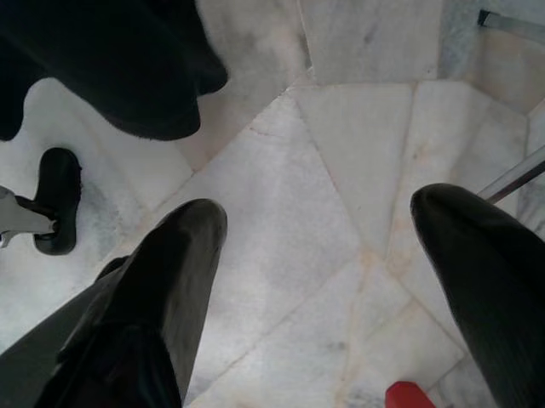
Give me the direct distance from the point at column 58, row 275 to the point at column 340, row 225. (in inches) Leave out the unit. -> 19.6
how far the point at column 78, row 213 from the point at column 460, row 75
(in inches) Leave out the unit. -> 27.6
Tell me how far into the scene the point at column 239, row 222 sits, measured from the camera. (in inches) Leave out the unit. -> 23.7
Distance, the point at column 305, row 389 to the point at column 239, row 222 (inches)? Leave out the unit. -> 13.8
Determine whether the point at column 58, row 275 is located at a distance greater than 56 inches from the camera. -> No
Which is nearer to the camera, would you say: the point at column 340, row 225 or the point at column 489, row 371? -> point at column 489, row 371
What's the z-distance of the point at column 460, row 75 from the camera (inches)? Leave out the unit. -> 23.6
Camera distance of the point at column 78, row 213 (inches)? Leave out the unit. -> 22.7
